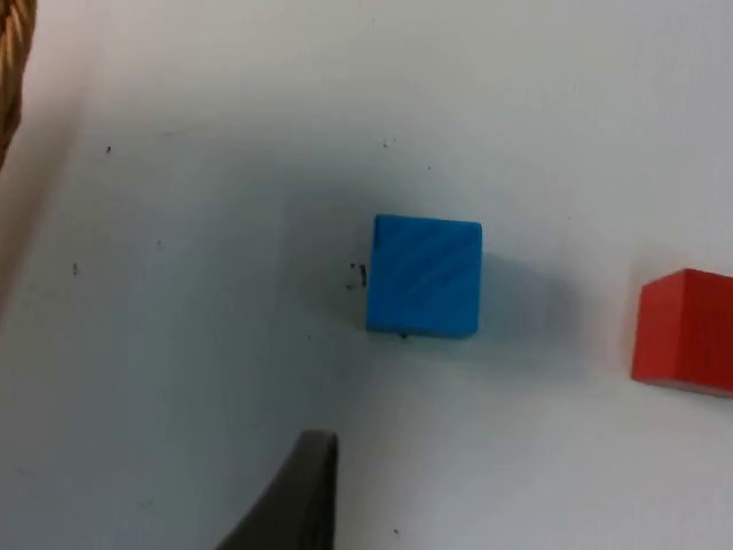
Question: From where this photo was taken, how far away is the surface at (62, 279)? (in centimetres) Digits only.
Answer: 35.5

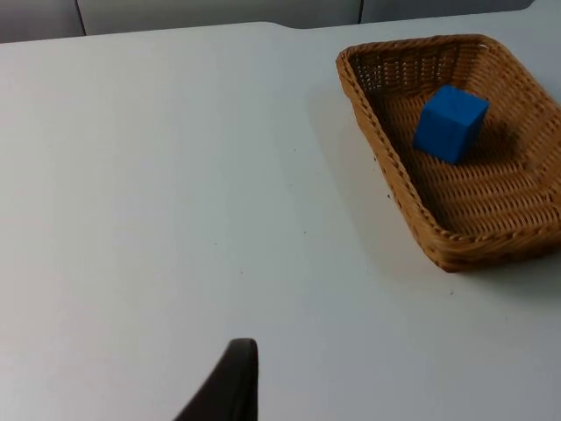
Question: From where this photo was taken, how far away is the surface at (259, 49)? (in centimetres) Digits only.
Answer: 72.6

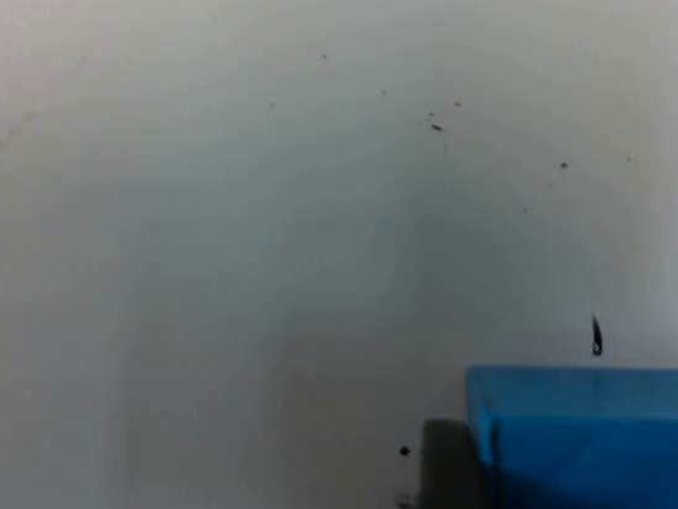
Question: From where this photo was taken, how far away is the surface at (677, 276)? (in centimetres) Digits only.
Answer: 15.2

